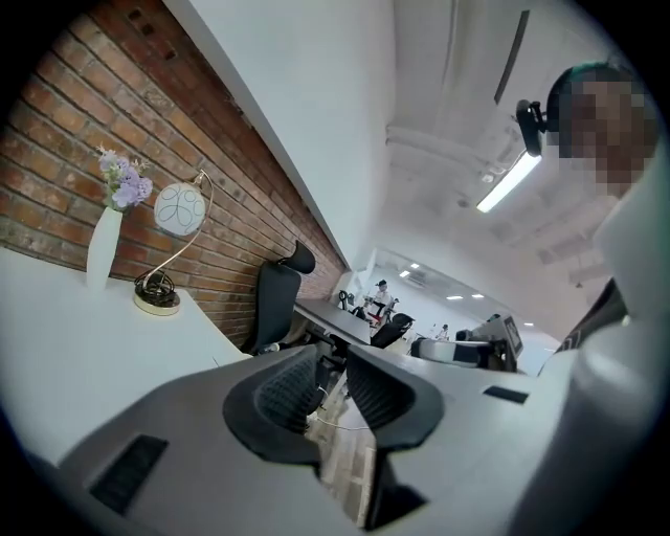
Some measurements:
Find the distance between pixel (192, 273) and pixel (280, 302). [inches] 21.7 inches
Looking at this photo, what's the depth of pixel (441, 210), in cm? 261.2 centimetres
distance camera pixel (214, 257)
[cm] 59.7 centimetres
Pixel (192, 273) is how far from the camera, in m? 0.521 metres
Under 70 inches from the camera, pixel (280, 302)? Yes
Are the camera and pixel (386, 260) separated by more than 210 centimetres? Yes
